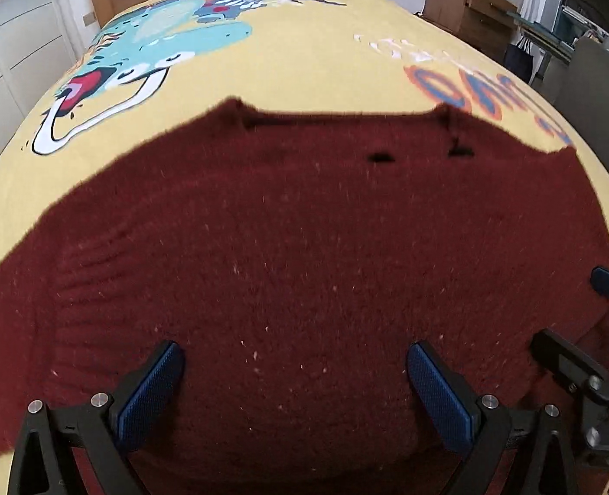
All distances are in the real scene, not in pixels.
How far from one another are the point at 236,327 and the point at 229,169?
0.083m

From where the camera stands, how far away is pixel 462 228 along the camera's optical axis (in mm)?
124

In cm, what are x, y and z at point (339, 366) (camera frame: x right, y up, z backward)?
(1.4, -4.5, -9.5)

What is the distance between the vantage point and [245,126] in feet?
0.493

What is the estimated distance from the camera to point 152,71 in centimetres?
25.6

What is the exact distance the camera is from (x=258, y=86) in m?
0.200

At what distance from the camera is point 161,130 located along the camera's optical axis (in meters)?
0.172

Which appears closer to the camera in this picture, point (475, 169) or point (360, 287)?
point (360, 287)

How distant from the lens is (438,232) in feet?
0.400

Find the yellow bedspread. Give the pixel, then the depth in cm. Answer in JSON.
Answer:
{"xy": [317, 60], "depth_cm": 23.7}

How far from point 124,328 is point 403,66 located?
0.349m

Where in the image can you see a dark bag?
(519, 60)

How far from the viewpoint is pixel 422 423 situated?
0.084 meters

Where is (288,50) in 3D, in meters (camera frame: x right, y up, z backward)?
(-0.017, 0.238, -0.257)

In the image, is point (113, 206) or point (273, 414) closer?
point (273, 414)

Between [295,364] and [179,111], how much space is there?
0.210 meters

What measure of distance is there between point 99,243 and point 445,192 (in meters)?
0.200

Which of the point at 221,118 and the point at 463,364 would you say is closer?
the point at 463,364

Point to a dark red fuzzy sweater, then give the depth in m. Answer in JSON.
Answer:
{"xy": [283, 242], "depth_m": 0.117}

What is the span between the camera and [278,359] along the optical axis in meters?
0.096
